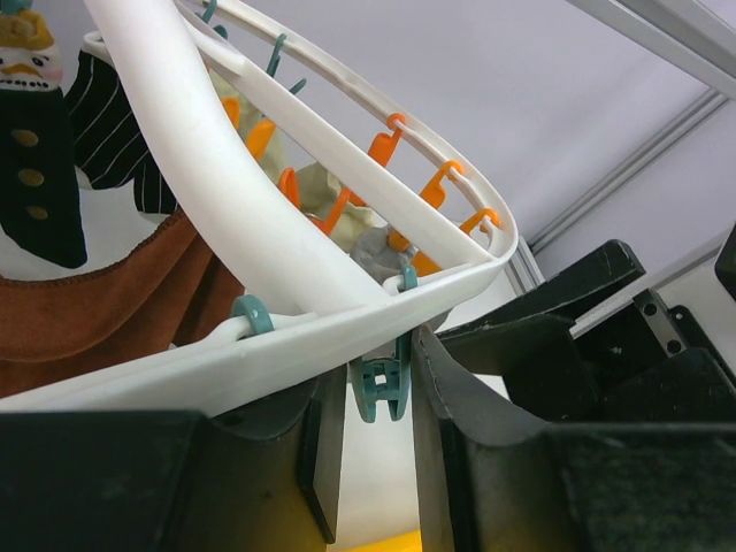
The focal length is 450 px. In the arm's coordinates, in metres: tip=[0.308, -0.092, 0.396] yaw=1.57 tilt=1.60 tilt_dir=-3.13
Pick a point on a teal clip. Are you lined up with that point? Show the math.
Teal clip: at (382, 385)
Spot straight below the gripper: (376, 334)
Offset right in the image ≈ 0.005 m
Offset up in the image ≈ -0.014 m
Image right, in the arm's axes = (cos(yaw), sin(yaw)) = (cos(1.57), sin(1.57)) = (0.001, 1.000)
Image up, in the arm's axes = (-sin(yaw), cos(yaw)) = (-1.000, 0.001)
Move = offset right × image right + offset up × image up = 0.005 × (0.001, 1.000) + (-0.014) × (-1.000, 0.001) = (0.014, 0.005) m
Target = tip + move = (0.308, -0.092) + (0.014, 0.005) = (0.322, -0.087) m
Length of the move = √(0.014² + 0.005²) = 0.015 m
Lined up (within 0.02 m)? 0.015 < 0.02, so yes
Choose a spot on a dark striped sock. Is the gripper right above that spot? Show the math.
Dark striped sock: at (106, 132)
Spot straight below the gripper: (376, 334)
Offset right in the image ≈ -0.135 m
Offset up in the image ≈ 0.152 m
Image right, in the arm's axes = (cos(yaw), sin(yaw)) = (cos(1.57), sin(1.57)) = (0.001, 1.000)
Image up, in the arm's axes = (-sin(yaw), cos(yaw)) = (-1.000, 0.001)
Move = offset right × image right + offset up × image up = -0.135 × (0.001, 1.000) + 0.152 × (-1.000, 0.001) = (-0.152, -0.135) m
Target = tip + move = (0.308, -0.092) + (-0.152, -0.135) = (0.156, -0.227) m
Length of the move = √((-0.152)² + (-0.135)²) = 0.203 m
Lined up (within 0.02 m)? 0.203 ≥ 0.02, so no
